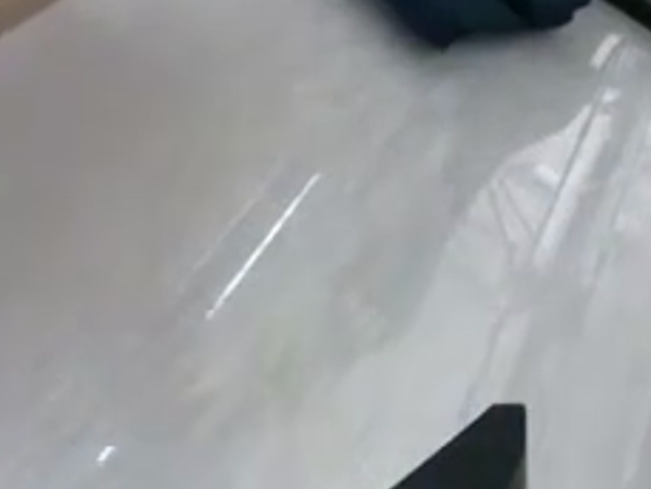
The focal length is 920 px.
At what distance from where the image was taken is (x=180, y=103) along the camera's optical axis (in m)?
0.46

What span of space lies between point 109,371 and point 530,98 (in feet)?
1.01

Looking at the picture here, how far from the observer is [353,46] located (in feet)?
1.74

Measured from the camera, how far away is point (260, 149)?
462mm

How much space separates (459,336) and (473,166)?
4.53 inches

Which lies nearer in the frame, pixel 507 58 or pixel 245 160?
pixel 245 160

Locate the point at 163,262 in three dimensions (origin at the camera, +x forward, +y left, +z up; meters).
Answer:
(0.407, 0.064, -0.008)

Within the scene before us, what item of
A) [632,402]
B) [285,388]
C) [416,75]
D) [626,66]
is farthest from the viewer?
[626,66]

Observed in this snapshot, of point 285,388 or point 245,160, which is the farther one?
point 245,160

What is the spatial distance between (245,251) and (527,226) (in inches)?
6.13

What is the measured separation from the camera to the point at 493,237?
18.73 inches

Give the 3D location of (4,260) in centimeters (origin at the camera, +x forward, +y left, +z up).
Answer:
(38.7, 11.9, -0.7)

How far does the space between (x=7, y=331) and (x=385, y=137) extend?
0.21m

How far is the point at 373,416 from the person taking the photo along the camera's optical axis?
390 millimetres

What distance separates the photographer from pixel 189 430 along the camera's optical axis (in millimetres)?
365

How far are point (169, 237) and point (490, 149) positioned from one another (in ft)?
0.63

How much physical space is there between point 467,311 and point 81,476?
18.5 centimetres

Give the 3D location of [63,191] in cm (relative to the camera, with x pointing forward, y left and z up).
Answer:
(41.5, 10.4, 2.1)

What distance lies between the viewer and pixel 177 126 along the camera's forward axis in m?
0.46

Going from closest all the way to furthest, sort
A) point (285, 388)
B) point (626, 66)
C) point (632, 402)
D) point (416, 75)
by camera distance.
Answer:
point (285, 388), point (632, 402), point (416, 75), point (626, 66)

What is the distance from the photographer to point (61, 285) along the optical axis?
1.270 ft

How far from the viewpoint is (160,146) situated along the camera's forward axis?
445mm

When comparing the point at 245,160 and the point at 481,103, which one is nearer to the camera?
the point at 245,160
